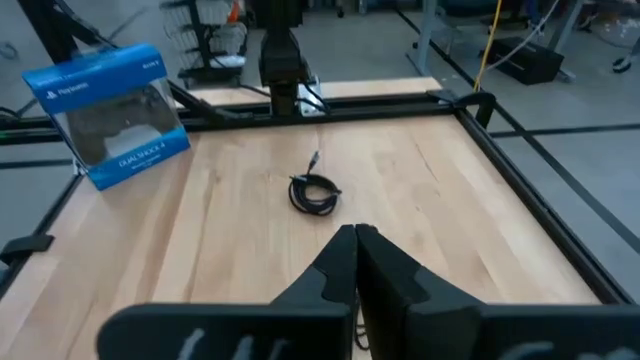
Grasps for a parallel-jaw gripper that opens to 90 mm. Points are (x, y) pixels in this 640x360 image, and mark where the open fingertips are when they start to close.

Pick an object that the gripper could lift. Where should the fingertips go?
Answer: [[285, 195], [343, 193]]

